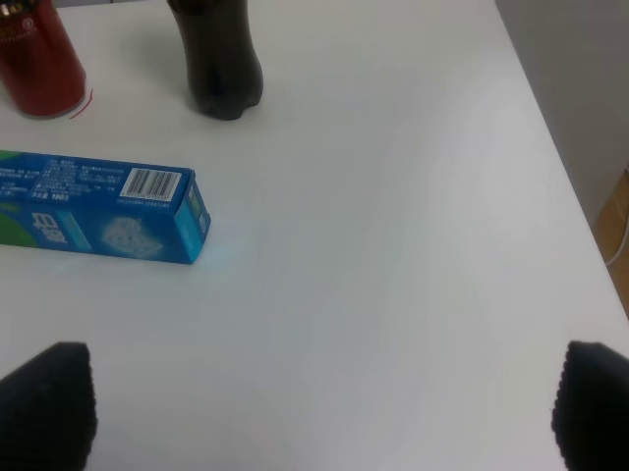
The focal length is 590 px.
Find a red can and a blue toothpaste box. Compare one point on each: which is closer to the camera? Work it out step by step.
Red can: pixel (42, 74), depth ≈ 47.9 cm
Blue toothpaste box: pixel (62, 203), depth ≈ 39.2 cm
Depths: 39.2 < 47.9
Closer: blue toothpaste box
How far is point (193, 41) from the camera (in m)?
0.45
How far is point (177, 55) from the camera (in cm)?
56.8
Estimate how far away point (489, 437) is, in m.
0.34
